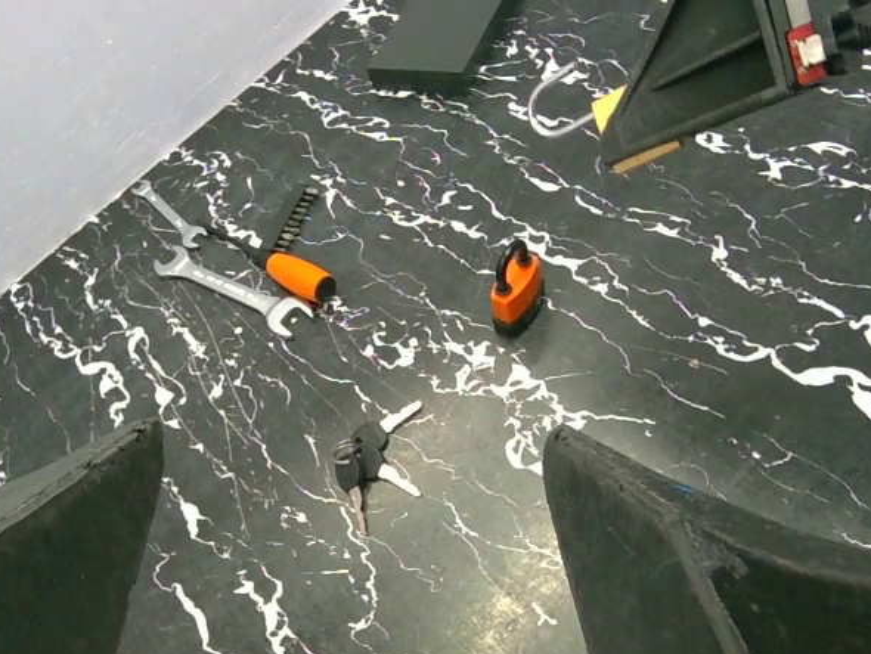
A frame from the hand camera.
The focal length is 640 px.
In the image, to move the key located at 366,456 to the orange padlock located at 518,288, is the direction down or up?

up

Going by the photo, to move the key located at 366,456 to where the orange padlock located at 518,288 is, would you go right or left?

right

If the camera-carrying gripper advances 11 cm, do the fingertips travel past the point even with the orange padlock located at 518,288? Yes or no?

No.

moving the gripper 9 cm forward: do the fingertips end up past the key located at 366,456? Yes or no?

No.

